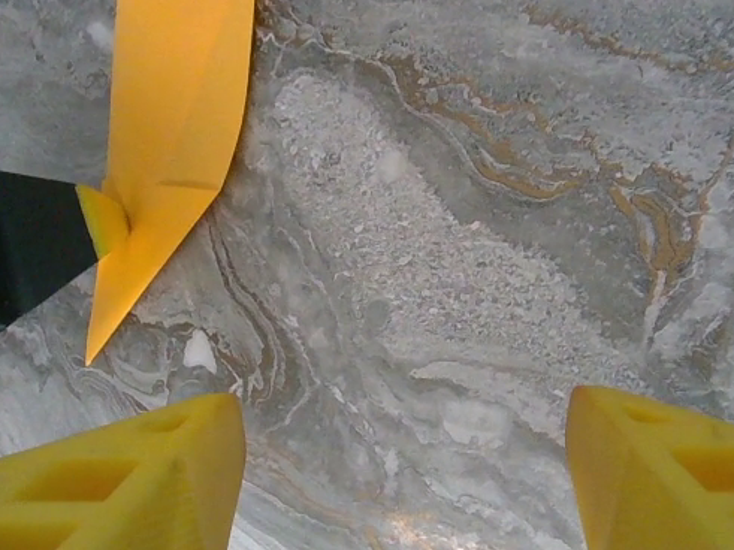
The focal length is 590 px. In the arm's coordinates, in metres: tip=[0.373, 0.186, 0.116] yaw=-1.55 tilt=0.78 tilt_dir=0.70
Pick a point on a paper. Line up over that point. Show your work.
Paper: at (183, 32)
Where the gripper would land: (576, 349)
Error right in the image ≈ -0.175 m
Error up in the image ≈ 0.140 m
Image right, in the arm's axes = (cos(yaw), sin(yaw)) = (cos(-1.55), sin(-1.55)) = (0.021, -1.000)
Image up, in the arm's axes = (-sin(yaw), cos(yaw)) = (1.000, 0.021)
Move = error right × image right + error up × image up = -0.175 × (0.021, -1.000) + 0.140 × (1.000, 0.021) = (0.136, 0.178) m
New position = tip + move = (0.373, 0.186) + (0.136, 0.178) = (0.509, 0.364) m
Length of the move = √(0.136² + 0.178²) = 0.224 m
Lined up before the move (within 0.02 m)? 0.224 ≥ 0.02, so no
